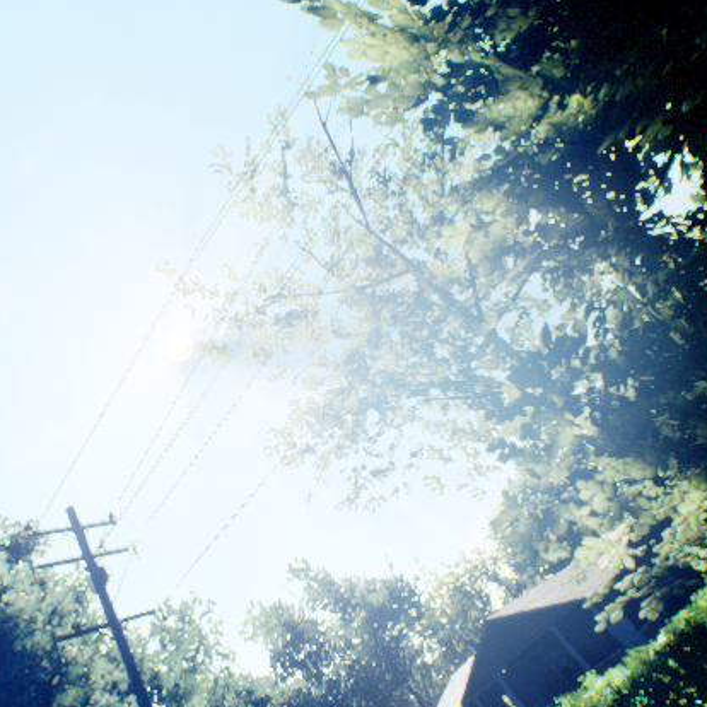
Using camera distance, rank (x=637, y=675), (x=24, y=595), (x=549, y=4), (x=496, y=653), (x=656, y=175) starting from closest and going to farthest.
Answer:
(x=549, y=4) < (x=656, y=175) < (x=637, y=675) < (x=24, y=595) < (x=496, y=653)

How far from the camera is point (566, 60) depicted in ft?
9.70

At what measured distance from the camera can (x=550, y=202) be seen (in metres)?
3.09

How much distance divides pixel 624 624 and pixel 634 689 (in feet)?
50.0

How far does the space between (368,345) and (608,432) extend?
20824 millimetres

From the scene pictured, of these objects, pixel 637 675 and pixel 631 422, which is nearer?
pixel 631 422

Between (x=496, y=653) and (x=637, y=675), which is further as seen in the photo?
(x=496, y=653)

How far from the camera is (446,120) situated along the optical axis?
11.5ft

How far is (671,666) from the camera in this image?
630 inches

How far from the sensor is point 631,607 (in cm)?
2959

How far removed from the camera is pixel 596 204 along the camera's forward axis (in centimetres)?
276

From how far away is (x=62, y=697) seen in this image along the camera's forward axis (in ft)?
60.5

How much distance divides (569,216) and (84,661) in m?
21.6

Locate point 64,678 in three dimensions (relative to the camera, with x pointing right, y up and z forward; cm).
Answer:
(-1069, -1203, 1851)

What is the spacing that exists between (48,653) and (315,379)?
12.9 meters

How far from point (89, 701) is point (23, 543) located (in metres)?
12.6

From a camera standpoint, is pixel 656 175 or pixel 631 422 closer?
pixel 631 422

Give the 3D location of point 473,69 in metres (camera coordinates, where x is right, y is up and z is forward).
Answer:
(0.63, 1.52, 3.15)

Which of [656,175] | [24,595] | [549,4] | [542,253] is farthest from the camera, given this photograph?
[24,595]

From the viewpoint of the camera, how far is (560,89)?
105 inches

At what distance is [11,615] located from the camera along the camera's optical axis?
17.3 m

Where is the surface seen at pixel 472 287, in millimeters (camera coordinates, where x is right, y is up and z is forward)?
(4509, 2441, 21954)

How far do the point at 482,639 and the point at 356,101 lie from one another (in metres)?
32.2
